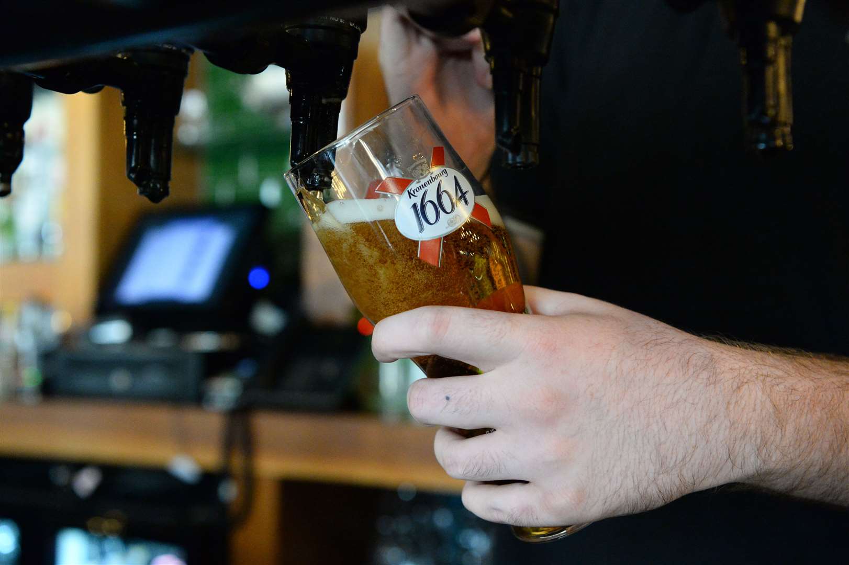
Prompt: Is the cash register set back farther from the camera than pixel (x=404, y=121)?
Options: Yes | No
Response: Yes

Prompt: Camera distance of the beer glass @ (x=411, y=232)?
Options: 129.0 centimetres | 44.7 centimetres | 90.6 centimetres | 63.6 centimetres
Response: 63.6 centimetres

Prompt: Please determine whether pixel (x=740, y=250) is closer to the camera than the beer tap @ (x=305, y=72).
Options: No | Yes
Response: No

Prompt: Compute the depth of pixel (x=844, y=264) in camera coordinates.
Options: 59.9 centimetres | 89.1 centimetres
Response: 89.1 centimetres

Prompt: distance from camera to pixel (x=232, y=224)?
Options: 61.9 centimetres | 202.0 centimetres | 111.8 centimetres | 364.8 centimetres
Response: 202.0 centimetres

